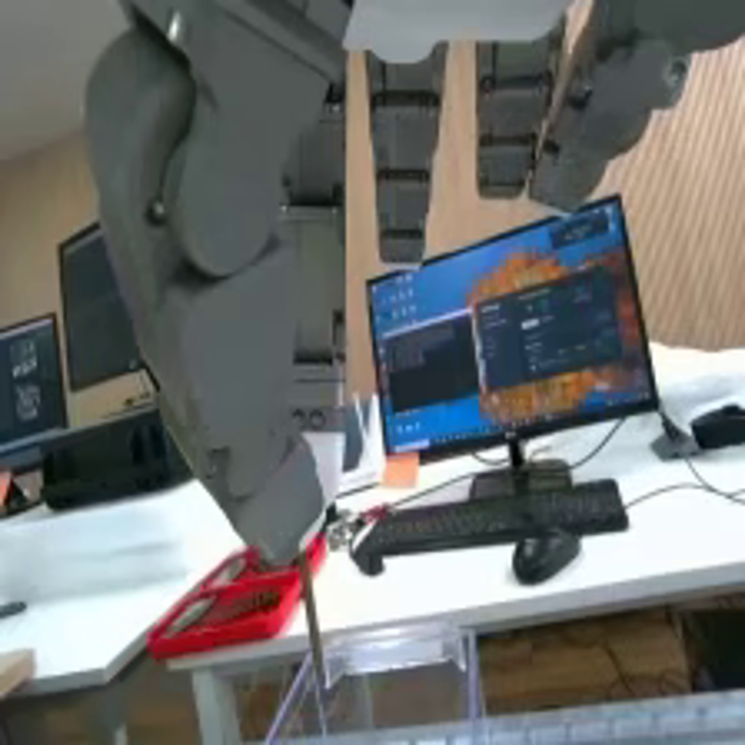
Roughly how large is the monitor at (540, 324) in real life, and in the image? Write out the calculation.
Physical span ≈ 52.2 cm
Opposite edges: (377, 363), (636, 302)
Span in pixels = √((636 − 377)² + (363 − 302)²) = 266 px
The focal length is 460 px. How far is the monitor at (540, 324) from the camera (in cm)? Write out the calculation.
Depth = focal length × physical span / span in pixels = 460 × 52.2 / 266 = 90.3 cm
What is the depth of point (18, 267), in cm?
309.1
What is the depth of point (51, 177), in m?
3.036
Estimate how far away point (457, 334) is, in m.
0.967
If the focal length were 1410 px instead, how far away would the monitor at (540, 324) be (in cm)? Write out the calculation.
Depth = focal length × physical span / span in pixels = 1410 × 52.2 / 266 = 276.7 cm
